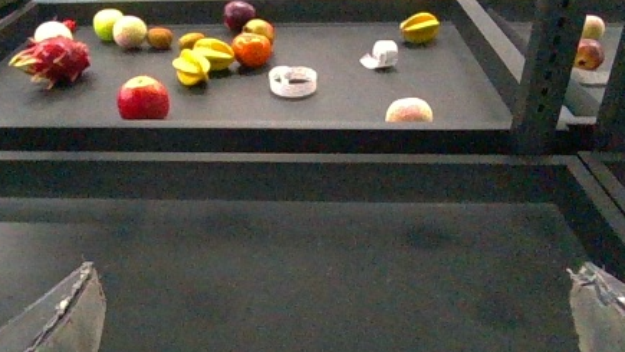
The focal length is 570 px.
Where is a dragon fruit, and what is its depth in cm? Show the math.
Position in the image: (58, 59)
Endpoints: (22, 69), (88, 55)
Apparent size = sqrt((88 - 22)**2 + (69 - 55)**2) = 67 px
Actual size ~ 13.6 cm
Depth = focal length * actual size / apparent size = 570 * 13.6 / 67 = 115.7 cm
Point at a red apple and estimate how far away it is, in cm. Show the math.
Position in the image: (141, 95)
Endpoints: (118, 97), (168, 97)
Apparent size = 168 - 118 = 50 px
Actual size ~ 8.7 cm
Depth = focal length * actual size / apparent size = 570 * 8.7 / 50 = 99.2 cm
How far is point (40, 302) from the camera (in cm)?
8.4
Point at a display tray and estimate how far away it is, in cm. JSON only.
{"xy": [321, 313], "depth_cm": 64.5}
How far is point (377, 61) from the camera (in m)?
1.229
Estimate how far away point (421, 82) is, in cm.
117.4
